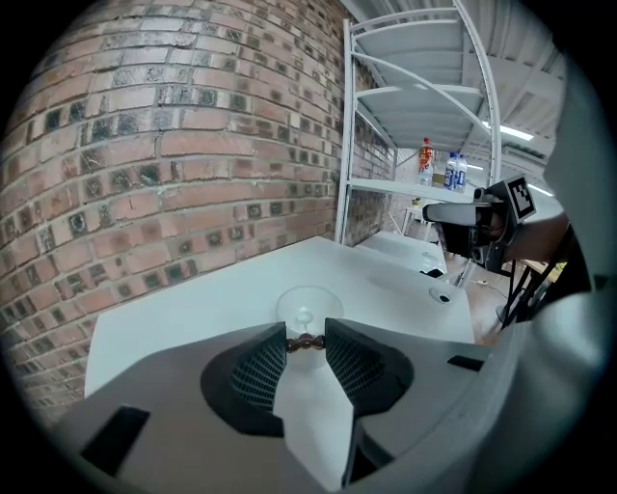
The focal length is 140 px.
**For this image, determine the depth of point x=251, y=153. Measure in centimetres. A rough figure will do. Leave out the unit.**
35

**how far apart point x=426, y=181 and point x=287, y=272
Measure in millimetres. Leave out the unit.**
650

